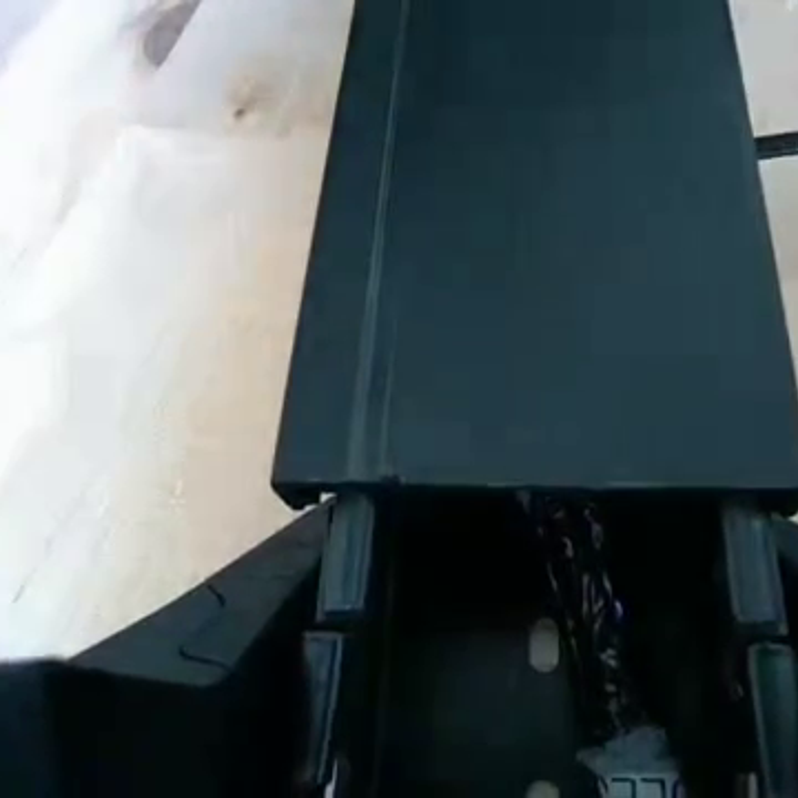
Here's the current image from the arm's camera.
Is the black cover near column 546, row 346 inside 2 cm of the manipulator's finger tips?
Nope.
